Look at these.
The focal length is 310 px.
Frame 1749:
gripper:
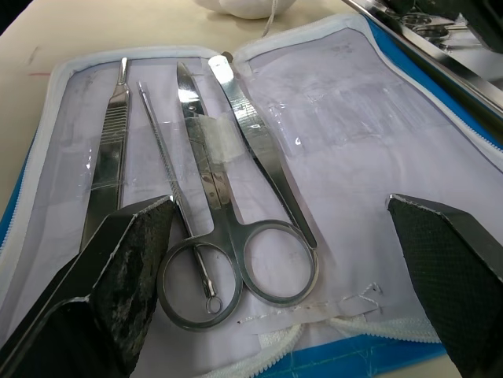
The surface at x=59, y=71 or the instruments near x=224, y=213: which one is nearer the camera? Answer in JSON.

{"answer": "instruments near x=224, y=213"}

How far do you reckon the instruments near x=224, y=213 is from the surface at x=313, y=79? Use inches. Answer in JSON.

{"answer_in": 3.2}

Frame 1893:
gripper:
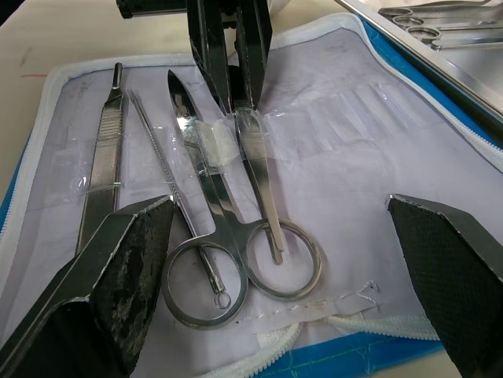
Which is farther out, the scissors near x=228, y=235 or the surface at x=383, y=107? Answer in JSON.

{"answer": "surface at x=383, y=107"}

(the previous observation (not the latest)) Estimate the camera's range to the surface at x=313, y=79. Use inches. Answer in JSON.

{"answer_in": 5.7}

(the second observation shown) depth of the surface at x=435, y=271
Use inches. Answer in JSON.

{"answer_in": 2.9}

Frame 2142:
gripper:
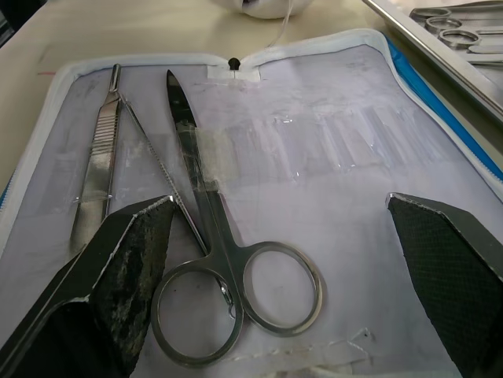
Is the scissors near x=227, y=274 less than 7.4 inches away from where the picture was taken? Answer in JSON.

{"answer": true}

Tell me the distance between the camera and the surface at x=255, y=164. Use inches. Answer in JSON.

{"answer_in": 4.6}

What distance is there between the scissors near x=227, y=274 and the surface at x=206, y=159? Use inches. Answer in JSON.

{"answer_in": 1.8}

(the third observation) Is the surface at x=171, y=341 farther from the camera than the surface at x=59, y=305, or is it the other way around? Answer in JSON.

{"answer": "surface at x=171, y=341"}

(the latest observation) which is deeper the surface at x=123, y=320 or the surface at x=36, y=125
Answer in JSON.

{"answer": "surface at x=36, y=125"}

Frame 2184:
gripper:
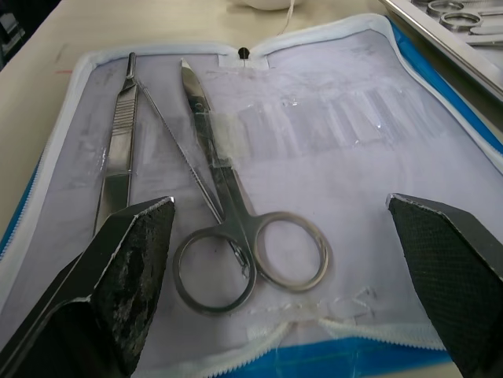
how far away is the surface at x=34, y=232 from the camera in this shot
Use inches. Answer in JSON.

{"answer_in": 3.8}

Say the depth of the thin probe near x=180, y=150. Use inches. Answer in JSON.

{"answer_in": 4.8}

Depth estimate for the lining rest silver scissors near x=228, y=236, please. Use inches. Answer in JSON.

{"answer_in": 3.9}

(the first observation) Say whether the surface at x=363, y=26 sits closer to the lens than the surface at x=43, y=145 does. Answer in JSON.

{"answer": false}

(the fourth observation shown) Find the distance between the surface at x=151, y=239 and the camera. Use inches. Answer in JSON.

{"answer_in": 3.0}

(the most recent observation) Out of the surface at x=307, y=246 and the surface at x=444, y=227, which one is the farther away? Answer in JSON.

{"answer": "surface at x=307, y=246"}

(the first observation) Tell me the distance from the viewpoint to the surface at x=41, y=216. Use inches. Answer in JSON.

{"answer_in": 3.9}

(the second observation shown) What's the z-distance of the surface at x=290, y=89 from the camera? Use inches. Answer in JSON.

{"answer_in": 5.8}

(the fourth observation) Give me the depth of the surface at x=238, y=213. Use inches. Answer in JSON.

{"answer_in": 4.1}

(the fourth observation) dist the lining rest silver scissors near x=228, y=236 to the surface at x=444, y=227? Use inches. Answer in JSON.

{"answer_in": 2.4}

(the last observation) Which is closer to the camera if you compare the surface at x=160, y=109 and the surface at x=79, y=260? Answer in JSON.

{"answer": "surface at x=79, y=260"}

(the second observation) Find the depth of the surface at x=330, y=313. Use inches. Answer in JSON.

{"answer_in": 3.4}

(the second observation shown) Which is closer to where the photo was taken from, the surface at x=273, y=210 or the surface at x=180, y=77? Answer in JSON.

{"answer": "surface at x=273, y=210"}

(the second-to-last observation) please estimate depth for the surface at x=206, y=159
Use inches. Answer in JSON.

{"answer_in": 4.7}

